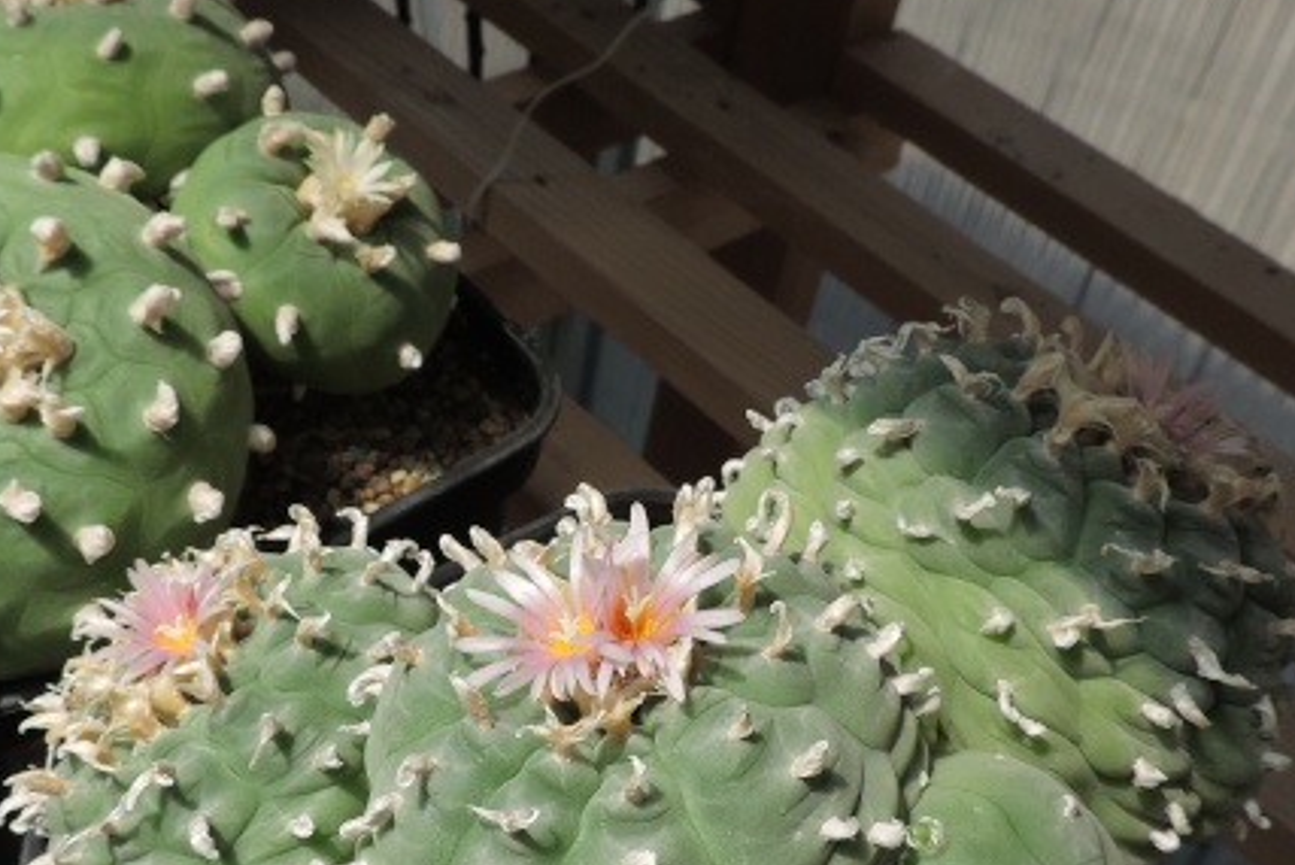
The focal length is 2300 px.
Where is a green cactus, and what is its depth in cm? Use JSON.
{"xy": [1053, 559], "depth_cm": 35.3}
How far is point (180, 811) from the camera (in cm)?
35.0
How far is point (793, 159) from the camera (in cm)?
57.1
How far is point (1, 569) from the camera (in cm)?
39.8
